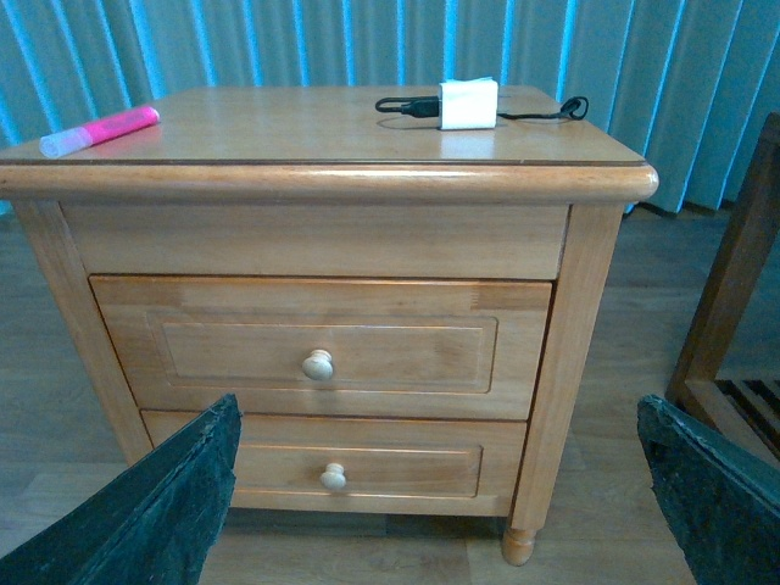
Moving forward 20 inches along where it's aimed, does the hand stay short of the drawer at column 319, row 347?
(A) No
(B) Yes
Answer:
A
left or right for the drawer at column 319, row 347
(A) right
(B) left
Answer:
B
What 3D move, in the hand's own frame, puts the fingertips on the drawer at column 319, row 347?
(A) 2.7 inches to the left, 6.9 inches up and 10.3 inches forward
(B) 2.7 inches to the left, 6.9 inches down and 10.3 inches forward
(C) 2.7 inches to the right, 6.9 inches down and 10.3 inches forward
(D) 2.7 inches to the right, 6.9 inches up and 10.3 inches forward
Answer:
B
